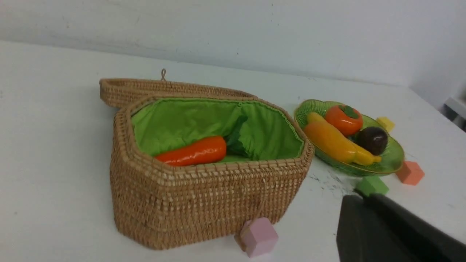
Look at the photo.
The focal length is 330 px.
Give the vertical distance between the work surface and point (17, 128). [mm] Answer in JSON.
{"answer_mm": 0}

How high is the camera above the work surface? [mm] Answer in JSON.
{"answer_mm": 383}

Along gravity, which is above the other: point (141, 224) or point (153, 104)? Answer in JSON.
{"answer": "point (153, 104)"}

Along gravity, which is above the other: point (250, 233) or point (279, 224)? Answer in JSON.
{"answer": "point (250, 233)"}

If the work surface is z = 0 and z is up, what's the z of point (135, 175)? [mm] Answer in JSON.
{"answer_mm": 108}

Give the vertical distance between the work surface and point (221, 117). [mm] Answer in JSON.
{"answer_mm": 92}

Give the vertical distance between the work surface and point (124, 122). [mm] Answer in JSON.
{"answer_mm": 125}

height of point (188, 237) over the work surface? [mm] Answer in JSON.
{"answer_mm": 19}

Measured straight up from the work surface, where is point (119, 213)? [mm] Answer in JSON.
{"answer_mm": 27}

